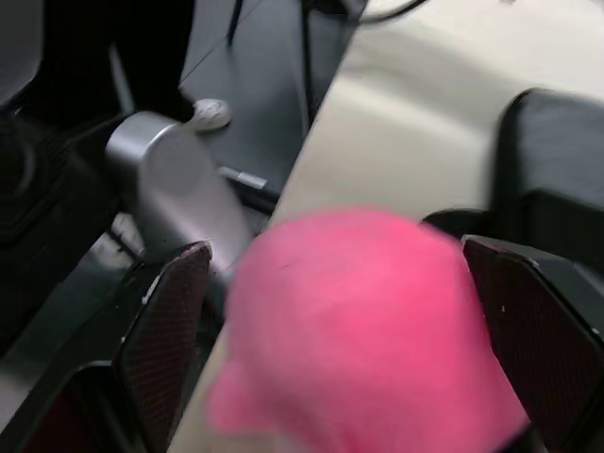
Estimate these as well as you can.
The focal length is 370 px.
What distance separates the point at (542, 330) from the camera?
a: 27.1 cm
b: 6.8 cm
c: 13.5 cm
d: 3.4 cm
b
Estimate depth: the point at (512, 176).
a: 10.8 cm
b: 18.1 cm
b
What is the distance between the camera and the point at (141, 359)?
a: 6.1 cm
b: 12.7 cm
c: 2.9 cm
a
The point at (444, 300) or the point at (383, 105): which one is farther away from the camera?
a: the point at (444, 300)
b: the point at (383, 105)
b
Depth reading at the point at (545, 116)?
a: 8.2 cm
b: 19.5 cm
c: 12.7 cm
b
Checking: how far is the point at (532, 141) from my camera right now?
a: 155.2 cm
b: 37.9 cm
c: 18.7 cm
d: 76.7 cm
c
